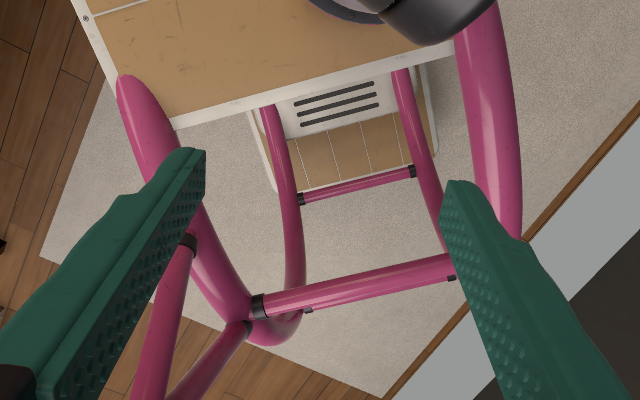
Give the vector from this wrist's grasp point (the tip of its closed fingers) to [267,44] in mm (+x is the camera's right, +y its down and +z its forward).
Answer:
(-52, -144, 303)

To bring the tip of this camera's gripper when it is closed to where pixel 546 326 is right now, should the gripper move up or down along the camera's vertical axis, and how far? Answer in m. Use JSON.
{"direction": "down", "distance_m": 0.030}

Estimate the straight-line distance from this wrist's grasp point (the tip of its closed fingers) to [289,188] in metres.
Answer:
1.046

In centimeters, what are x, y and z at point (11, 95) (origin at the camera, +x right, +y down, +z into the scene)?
(-94.5, -32.0, 150.9)

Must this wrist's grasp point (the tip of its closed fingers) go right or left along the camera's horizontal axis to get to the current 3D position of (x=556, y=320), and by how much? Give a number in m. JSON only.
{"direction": "right", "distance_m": 0.048}

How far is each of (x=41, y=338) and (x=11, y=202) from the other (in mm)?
1877

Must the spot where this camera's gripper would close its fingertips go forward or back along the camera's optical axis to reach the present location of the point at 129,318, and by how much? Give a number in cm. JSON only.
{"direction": "back", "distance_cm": 6.5}

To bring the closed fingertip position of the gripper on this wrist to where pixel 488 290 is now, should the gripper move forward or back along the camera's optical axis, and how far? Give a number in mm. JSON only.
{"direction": "back", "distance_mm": 50}

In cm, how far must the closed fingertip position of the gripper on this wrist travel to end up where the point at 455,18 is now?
12.7

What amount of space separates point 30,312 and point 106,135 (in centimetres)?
161.1

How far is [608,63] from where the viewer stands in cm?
146.8

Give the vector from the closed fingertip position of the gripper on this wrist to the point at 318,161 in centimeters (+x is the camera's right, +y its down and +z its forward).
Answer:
(-0.6, -10.4, 122.6)

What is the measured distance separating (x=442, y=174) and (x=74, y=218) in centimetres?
125.4

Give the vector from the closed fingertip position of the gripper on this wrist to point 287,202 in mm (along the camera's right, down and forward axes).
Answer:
(-81, 11, 1026)

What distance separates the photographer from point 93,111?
152.1cm

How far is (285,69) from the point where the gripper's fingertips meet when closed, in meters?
0.339

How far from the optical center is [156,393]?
15.91 inches

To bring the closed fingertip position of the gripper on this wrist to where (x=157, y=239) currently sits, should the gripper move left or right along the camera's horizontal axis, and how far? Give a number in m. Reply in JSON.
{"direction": "left", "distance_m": 0.041}

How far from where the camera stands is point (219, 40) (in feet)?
1.539

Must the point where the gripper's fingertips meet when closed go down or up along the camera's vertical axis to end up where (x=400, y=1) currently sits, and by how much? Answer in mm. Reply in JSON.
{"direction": "up", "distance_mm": 95}
